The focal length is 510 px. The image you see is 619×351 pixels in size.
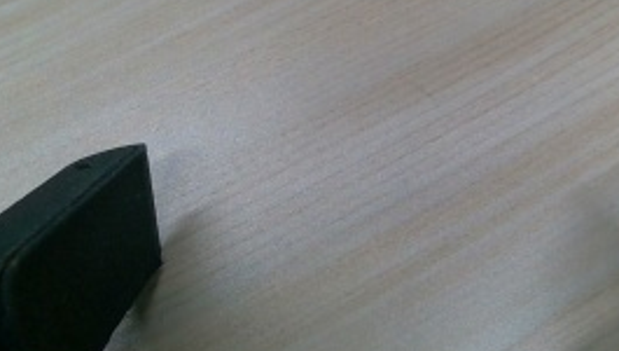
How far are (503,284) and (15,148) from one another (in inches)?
4.20

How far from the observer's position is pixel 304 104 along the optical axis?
11.4cm

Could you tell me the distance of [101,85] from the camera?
0.394 feet

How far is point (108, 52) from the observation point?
0.12 m

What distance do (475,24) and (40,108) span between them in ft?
0.34

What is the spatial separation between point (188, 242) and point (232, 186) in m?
0.01

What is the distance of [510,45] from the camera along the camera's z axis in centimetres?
11.5

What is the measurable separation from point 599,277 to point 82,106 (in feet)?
0.38

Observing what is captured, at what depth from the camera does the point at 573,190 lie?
10.1 cm

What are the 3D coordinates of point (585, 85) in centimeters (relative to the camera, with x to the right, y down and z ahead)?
(6.3, -2.1, 11.0)

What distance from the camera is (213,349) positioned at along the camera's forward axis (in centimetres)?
9.7

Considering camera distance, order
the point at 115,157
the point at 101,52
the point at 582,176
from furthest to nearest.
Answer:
1. the point at 101,52
2. the point at 582,176
3. the point at 115,157

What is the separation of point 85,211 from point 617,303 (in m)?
0.09

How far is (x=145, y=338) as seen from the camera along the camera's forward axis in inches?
3.92

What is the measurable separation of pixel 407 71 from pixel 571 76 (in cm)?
3.8

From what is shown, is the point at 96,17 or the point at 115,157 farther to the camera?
the point at 96,17

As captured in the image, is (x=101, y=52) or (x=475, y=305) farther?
(x=101, y=52)

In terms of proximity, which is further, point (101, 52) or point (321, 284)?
point (101, 52)

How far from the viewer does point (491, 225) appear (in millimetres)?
100

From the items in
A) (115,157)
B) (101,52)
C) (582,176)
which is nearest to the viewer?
(115,157)

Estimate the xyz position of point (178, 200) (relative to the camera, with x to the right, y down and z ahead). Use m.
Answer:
(-0.027, 0.005, 0.108)

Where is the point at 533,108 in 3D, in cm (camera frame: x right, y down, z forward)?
(5.0, -1.5, 10.9)

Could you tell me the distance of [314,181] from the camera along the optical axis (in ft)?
0.35
